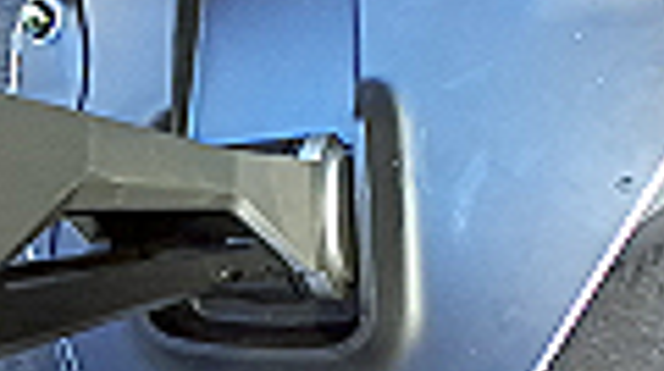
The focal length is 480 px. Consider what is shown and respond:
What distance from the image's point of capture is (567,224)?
0.365m

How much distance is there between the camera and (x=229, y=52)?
48.2 centimetres

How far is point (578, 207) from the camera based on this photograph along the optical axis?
0.365 meters

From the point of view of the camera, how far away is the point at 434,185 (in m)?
0.390

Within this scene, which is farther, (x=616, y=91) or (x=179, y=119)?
(x=179, y=119)

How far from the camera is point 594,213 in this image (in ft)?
1.188

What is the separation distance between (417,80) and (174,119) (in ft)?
0.778

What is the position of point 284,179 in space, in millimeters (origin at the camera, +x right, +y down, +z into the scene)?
(-31, -4, 315)

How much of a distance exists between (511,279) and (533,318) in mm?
30

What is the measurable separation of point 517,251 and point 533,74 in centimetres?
13.3

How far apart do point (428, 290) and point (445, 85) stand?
161 mm

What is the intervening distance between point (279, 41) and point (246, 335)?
0.910 feet

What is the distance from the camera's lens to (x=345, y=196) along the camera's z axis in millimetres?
372

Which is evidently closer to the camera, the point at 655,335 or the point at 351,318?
the point at 351,318

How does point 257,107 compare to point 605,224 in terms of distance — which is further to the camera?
point 257,107

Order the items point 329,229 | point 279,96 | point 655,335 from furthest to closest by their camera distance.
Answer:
point 655,335 → point 279,96 → point 329,229

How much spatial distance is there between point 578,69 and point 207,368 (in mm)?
382

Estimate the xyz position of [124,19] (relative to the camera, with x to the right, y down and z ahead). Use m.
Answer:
(-0.221, -0.177, 0.497)

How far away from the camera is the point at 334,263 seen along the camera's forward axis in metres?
0.357

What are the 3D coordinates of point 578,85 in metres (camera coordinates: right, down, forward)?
(0.177, -0.072, 0.375)

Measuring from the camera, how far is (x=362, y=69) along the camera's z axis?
41.4cm

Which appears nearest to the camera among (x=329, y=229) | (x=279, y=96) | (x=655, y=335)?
(x=329, y=229)

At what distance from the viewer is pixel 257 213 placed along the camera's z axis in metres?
0.287
